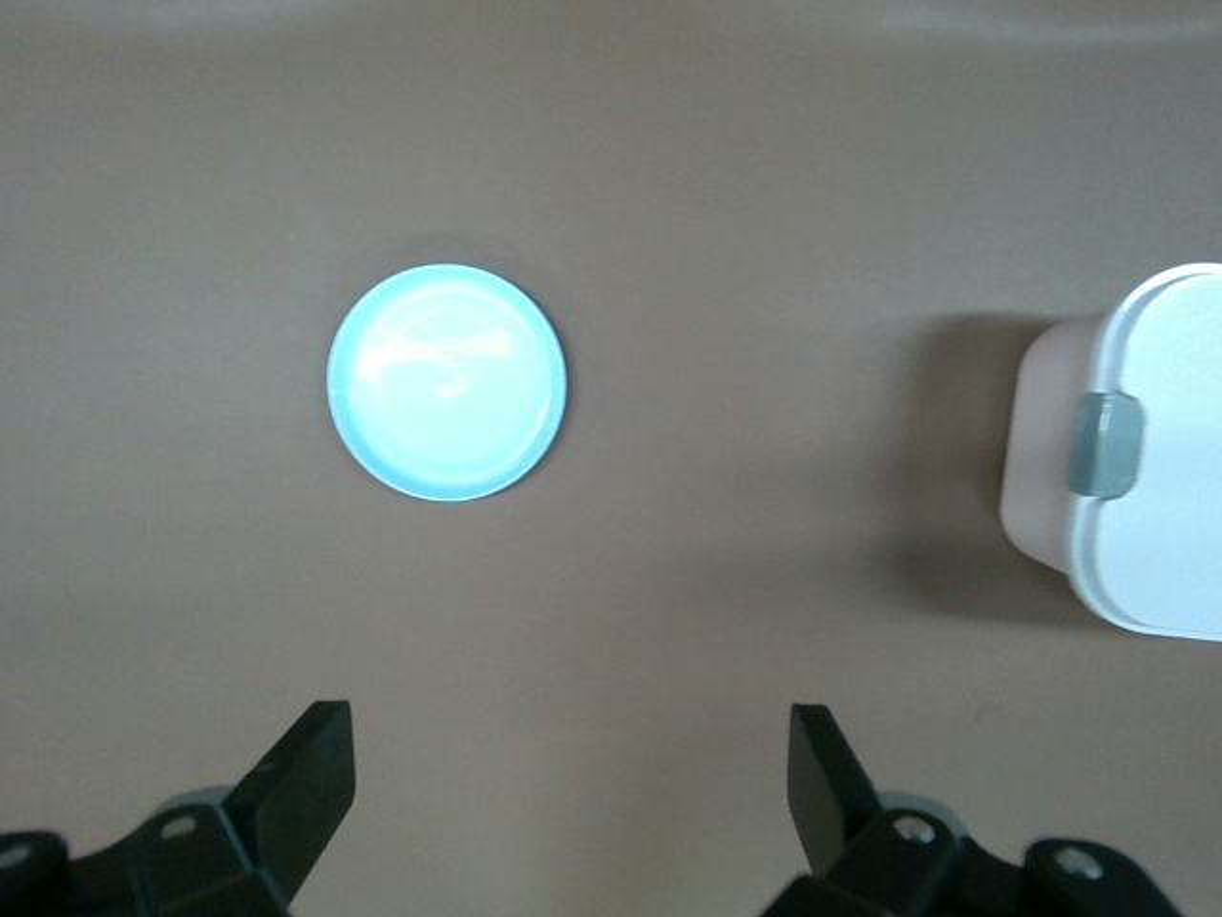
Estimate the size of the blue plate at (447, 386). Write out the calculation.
Real span ≈ 18.9 cm
Opposite edges: (327, 382), (566, 382)
Span in the image = 566 − 327 = 239 px
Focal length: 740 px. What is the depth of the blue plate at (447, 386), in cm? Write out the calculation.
Distance = focal length × real span / span in the image = 740 × 18.9 / 239 = 58.5 cm
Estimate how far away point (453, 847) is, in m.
0.638
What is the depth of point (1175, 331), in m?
0.454
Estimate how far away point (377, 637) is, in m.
0.619
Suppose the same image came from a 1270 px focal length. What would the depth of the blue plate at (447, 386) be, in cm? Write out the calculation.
Distance = focal length × real span / span in the image = 1270 × 18.9 / 239 = 100.4 cm
